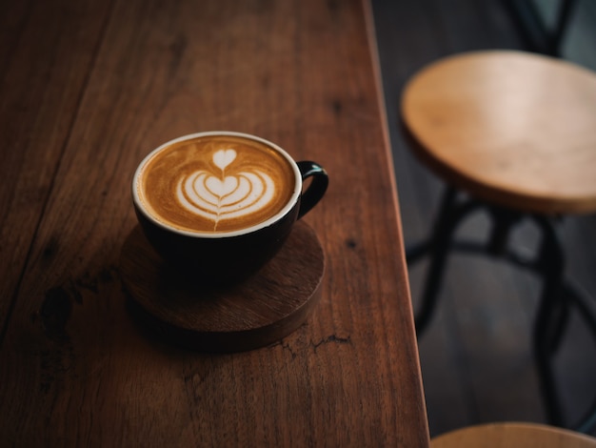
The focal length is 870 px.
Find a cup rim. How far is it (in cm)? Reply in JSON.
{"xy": [216, 234], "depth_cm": 48.9}
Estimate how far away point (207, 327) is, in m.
0.510
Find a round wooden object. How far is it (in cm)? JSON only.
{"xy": [225, 305], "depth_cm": 52.6}
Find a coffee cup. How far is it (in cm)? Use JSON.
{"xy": [222, 202], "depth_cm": 52.0}
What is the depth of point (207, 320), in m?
0.515
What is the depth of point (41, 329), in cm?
53.0
